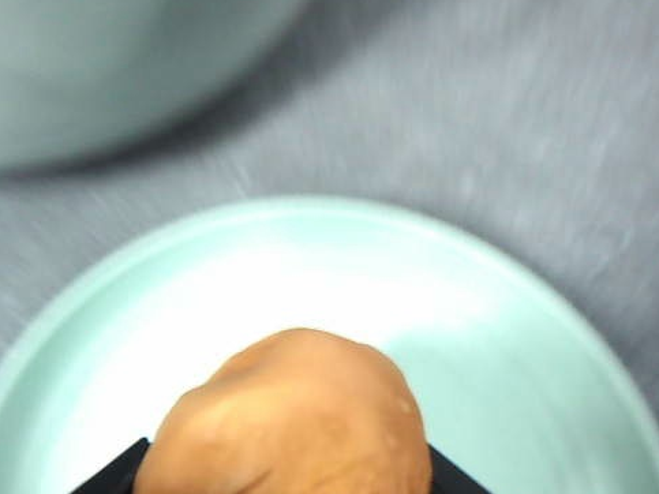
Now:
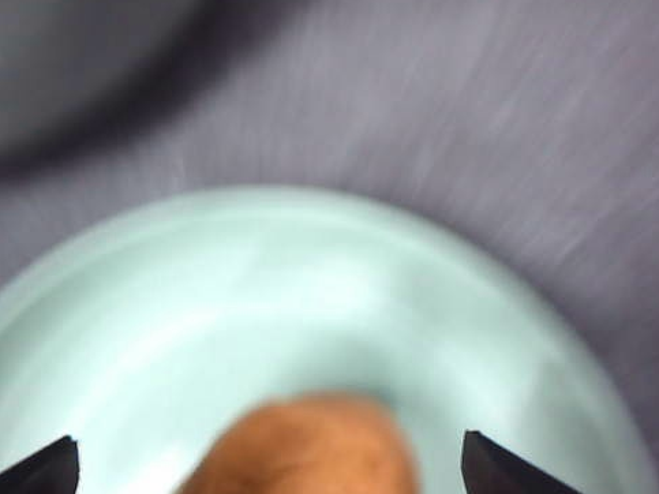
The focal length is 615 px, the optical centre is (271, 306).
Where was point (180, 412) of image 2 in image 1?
hidden
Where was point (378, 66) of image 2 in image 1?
[429, 98]
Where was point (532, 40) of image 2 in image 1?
[568, 84]
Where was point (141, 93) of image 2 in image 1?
[213, 108]
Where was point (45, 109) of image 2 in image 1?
[140, 110]
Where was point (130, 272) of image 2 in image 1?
[200, 260]
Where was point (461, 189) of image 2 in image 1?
[501, 209]
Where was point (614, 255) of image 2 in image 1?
[639, 276]
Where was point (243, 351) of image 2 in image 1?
hidden
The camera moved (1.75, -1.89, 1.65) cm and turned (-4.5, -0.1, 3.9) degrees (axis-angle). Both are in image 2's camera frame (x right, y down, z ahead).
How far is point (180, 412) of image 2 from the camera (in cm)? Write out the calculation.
In image 1: hidden, so can't triangulate
Estimated depth: about 18.5 cm
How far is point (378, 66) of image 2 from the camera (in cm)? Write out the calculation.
In image 1: (429, 98)
Lens distortion: small
With the camera's turn undone = (429, 98) rotated by (4.5, 0.1, -3.9) degrees = (418, 32)
Parallax in x = 418 - 378 = 40 px
Pixels from centre = 418 - 271 = 147 px
Depth = (focal length * move right - pixels from centre * move ahead) / parallax = (615 * 1.75 - 147 * 1.65) / 40 = (1076.25 - 242.55) / 40 = 833.7 / 40 = 20.8 cm
